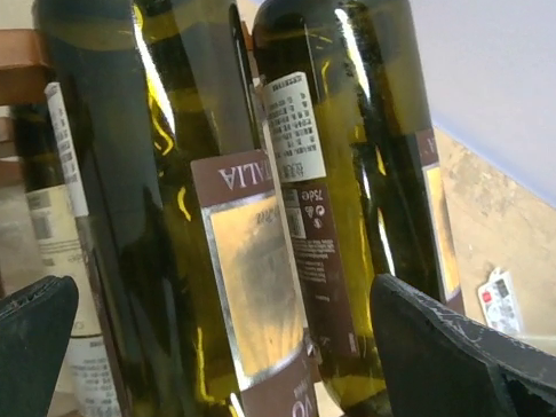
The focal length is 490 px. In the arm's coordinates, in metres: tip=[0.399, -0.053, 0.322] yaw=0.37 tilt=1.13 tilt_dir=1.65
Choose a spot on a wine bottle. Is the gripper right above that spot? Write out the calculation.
Wine bottle: at (136, 14)
Going straight down, the gripper lands at: (210, 286)
Offset right in the image ≈ -0.030 m
Offset up in the image ≈ 0.083 m
Image right, in the arm's axes = (cos(yaw), sin(yaw)) = (cos(0.37), sin(0.37)) = (0.932, 0.362)
Image up, in the arm's axes = (-sin(yaw), cos(yaw)) = (-0.362, 0.932)
Move = offset right * image right + offset up * image up = -0.030 * (0.932, 0.362) + 0.083 * (-0.362, 0.932) = (-0.058, 0.066) m
Target = tip + move = (0.399, -0.053) + (-0.058, 0.066) = (0.341, 0.013) m
Distance to move = sqrt((-0.058)^2 + 0.066^2) = 0.088 m
Lined up (within 0.02 m)? 0.088 >= 0.02, so no
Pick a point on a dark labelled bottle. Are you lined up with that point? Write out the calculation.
Dark labelled bottle: at (334, 46)
Going straight down, the gripper lands at: (210, 286)
Offset right in the image ≈ 0.053 m
Offset up in the image ≈ 0.097 m
Image right, in the arm's axes = (cos(yaw), sin(yaw)) = (cos(0.37), sin(0.37)) = (0.932, 0.362)
Image up, in the arm's axes = (-sin(yaw), cos(yaw)) = (-0.362, 0.932)
Move = offset right * image right + offset up * image up = 0.053 * (0.932, 0.362) + 0.097 * (-0.362, 0.932) = (0.014, 0.110) m
Target = tip + move = (0.399, -0.053) + (0.014, 0.110) = (0.413, 0.057) m
Distance to move = sqrt(0.014^2 + 0.110^2) = 0.111 m
Lined up (within 0.02 m)? 0.111 >= 0.02, so no
